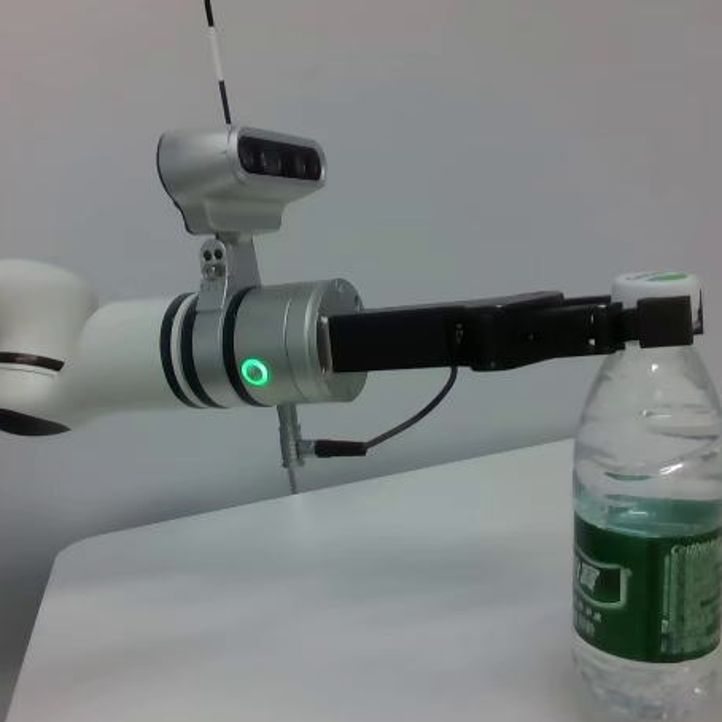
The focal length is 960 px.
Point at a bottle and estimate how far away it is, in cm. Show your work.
Location: (651, 441)
Edges: (651, 349), (651, 719)
Span in pixels = 719 - 349 = 370 px
Actual span ≈ 16.2 cm
Distance from the camera = focal length * actual span / span in pixels = 960 * 16.2 / 370 = 42.0 cm
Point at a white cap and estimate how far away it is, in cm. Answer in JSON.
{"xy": [633, 287], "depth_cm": 39.3}
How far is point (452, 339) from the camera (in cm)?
42.3
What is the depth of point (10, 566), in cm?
76.9
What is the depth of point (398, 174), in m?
0.755
